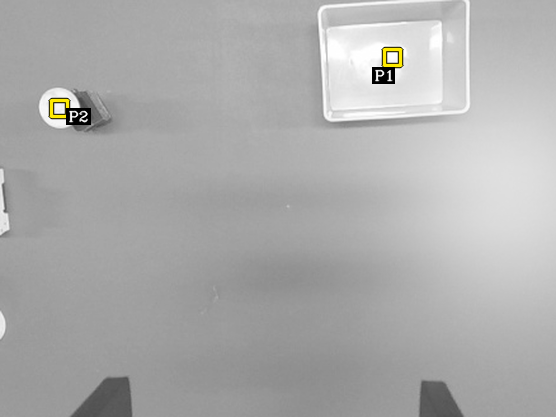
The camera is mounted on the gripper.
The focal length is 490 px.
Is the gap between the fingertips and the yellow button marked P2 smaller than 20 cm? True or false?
false
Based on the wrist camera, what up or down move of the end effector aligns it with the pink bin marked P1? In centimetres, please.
up 18.5
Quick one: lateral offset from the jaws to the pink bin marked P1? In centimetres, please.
right 10.1
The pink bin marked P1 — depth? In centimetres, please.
53.3
